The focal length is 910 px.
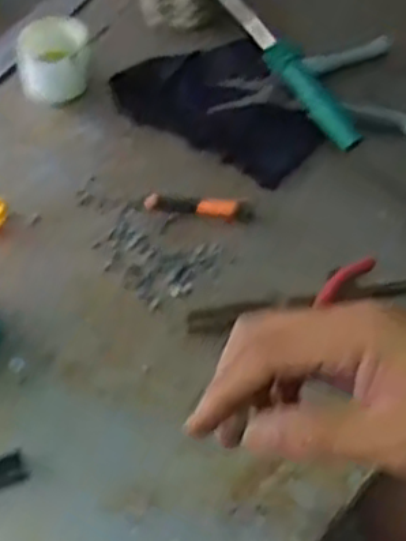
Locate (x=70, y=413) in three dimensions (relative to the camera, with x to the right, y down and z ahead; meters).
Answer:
(-0.103, 0.110, 0.696)

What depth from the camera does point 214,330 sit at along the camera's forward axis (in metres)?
0.744

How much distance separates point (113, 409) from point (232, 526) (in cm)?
13.8

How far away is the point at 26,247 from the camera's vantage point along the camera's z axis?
2.567 ft

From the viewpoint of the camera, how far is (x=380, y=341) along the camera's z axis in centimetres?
37.9

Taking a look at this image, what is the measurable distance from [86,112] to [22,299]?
232 mm

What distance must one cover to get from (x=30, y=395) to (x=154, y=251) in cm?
16.7

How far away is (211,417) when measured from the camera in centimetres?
39.1

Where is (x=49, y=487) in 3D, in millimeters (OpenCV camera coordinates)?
(-114, 161, 667)

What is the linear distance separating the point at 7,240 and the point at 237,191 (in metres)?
0.209

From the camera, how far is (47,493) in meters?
0.665

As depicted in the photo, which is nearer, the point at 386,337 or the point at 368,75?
the point at 386,337

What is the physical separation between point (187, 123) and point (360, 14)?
1.063 ft

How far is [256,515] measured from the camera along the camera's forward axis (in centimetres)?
64.6

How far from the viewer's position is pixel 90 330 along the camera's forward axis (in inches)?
29.33

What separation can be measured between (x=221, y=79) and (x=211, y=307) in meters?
0.251

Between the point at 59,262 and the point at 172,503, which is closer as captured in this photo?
the point at 172,503

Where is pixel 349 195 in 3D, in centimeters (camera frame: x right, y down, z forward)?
(12.8, -6.5, 79.7)

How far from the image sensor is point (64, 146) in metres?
0.857

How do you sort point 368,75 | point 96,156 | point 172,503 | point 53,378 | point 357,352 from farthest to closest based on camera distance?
point 368,75, point 96,156, point 53,378, point 172,503, point 357,352

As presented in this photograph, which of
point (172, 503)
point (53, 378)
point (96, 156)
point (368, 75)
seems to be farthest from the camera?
point (368, 75)

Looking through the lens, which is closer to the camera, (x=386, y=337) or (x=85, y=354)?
(x=386, y=337)

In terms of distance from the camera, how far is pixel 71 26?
2.887ft
